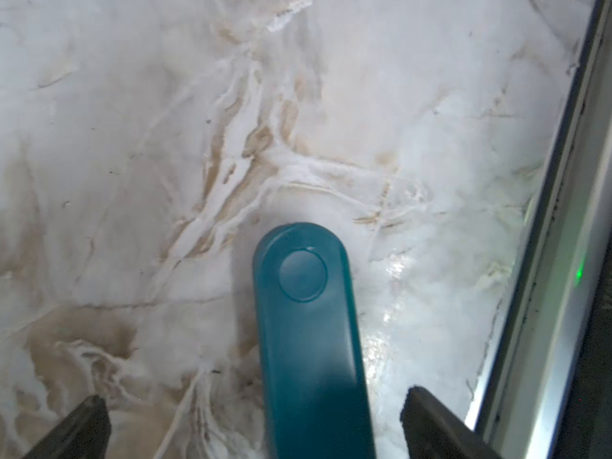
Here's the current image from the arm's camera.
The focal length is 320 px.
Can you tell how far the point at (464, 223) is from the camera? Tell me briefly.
Approximately 14.2cm.

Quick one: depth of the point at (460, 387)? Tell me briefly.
Roughly 13.4cm.

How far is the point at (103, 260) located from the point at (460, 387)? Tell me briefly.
Straight line: 14.8cm.

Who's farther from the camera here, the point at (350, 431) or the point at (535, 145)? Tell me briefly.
The point at (535, 145) is deeper.

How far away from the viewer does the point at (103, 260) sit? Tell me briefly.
Around 11.9cm.

